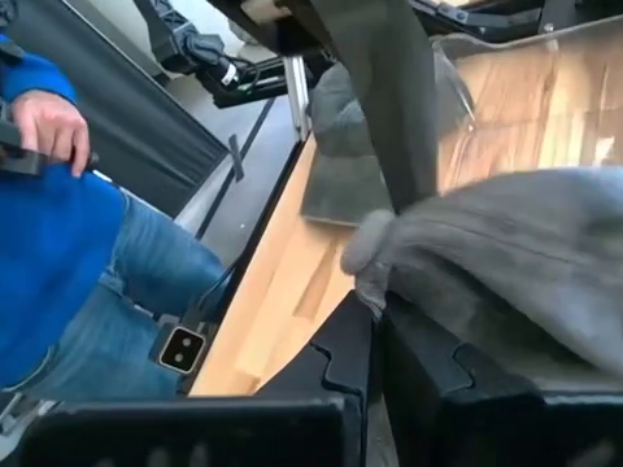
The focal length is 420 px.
Input: Is the spot at x=126, y=380 in excess of 200 cm from the lens? Write 1 for yes and 0 for no.
Output: 0
Input: The spot at x=609, y=276: more than 20 cm from the lens or not? Write 1 for yes and 0 for no.
Output: 0
Input: Is the spot at x=82, y=378 less than 50 cm from the camera? Write 1 for yes and 0 for no.
Output: 0
Input: distance camera the spot at x=184, y=393
Use cm. Reply in plain English.
Output: About 48.2 cm from the camera.
Input: How far does the camera sit from the spot at x=501, y=122 (cm)? Reply in plain English.
Output: Roughly 41.7 cm from the viewpoint.
